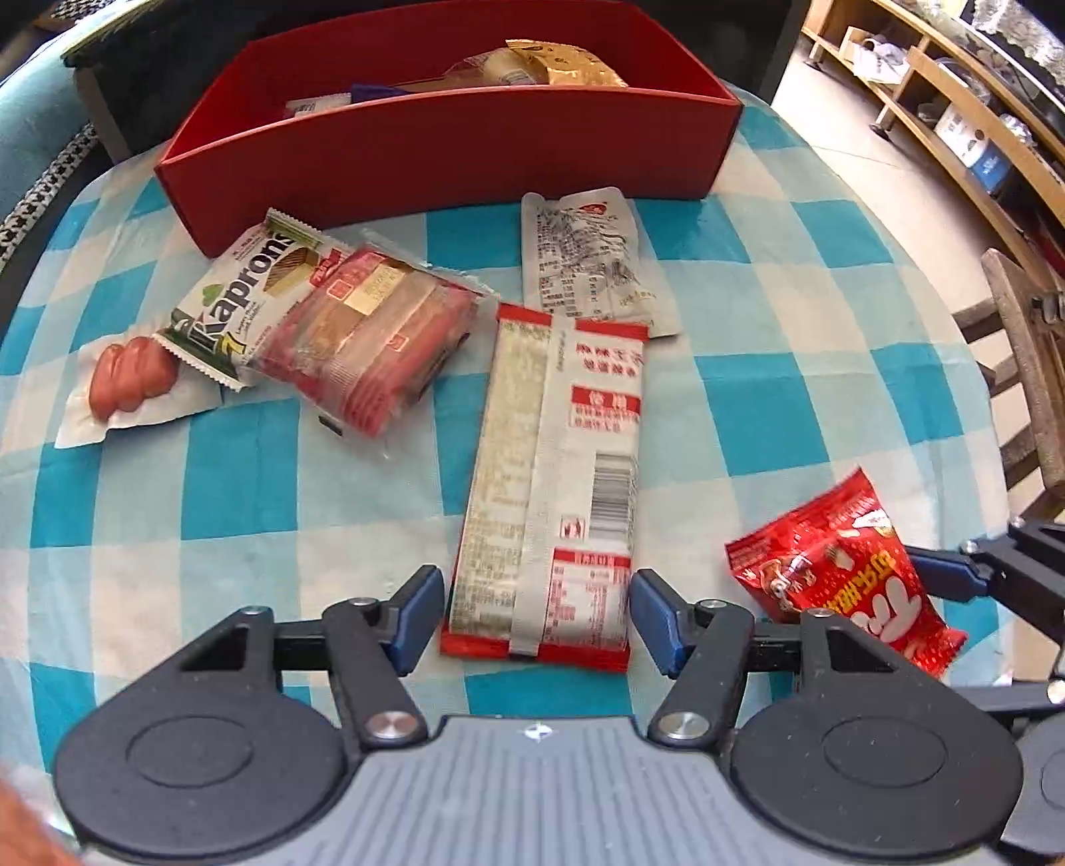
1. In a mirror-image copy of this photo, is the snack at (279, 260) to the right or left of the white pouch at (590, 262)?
Right.
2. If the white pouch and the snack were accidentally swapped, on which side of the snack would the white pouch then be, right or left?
Left.
